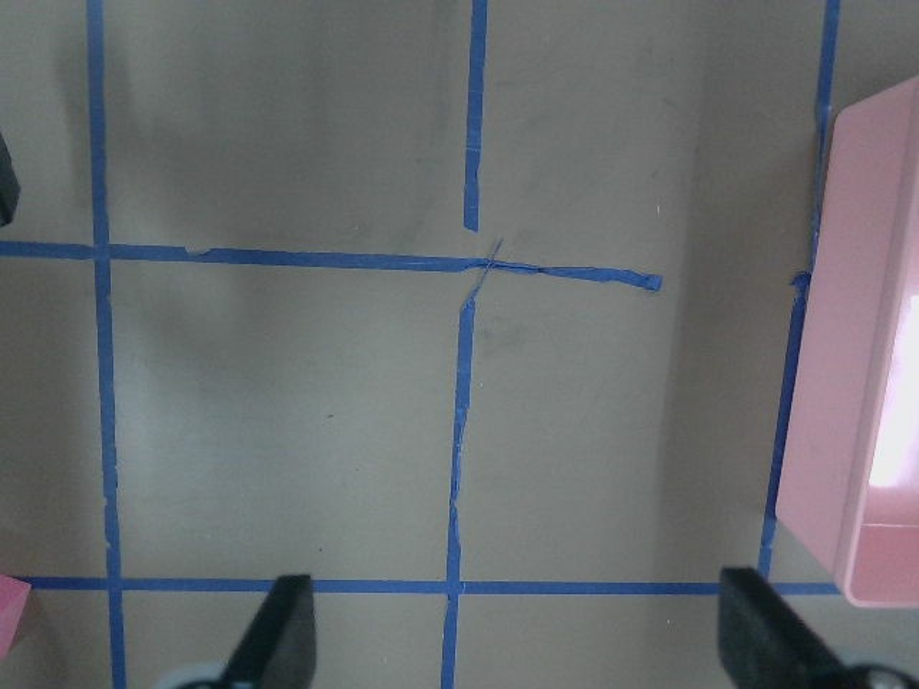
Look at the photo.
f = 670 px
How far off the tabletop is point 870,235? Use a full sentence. Measured up from the tabletop, point 870,235 is at 2.5 inches.
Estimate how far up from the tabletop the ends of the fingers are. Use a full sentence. The fingertips are 12.2 inches off the tabletop.
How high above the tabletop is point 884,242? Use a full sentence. Measured up from the tabletop, point 884,242 is at 3.1 inches.
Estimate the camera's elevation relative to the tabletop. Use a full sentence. The lens's height over the tabletop is 18.0 inches.
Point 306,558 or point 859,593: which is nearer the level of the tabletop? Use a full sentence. The one that's lower is point 306,558.
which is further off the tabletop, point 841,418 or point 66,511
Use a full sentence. Of point 841,418 and point 66,511, point 841,418 is higher.
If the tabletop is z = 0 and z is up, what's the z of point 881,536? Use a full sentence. Measured up from the tabletop, point 881,536 is at 0.6 inches.
